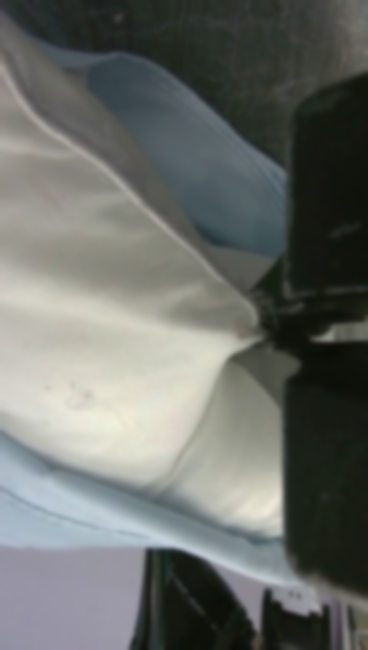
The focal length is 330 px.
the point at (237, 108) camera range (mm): 200
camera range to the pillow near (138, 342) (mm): 96
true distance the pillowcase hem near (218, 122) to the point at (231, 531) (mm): 222
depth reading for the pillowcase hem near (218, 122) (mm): 202
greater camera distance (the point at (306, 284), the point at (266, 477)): point at (266, 477)
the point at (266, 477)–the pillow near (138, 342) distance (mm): 83
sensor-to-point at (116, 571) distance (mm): 647
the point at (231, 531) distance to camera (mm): 143
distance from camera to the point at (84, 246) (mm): 83
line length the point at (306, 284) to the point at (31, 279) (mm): 73
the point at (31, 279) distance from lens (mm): 84
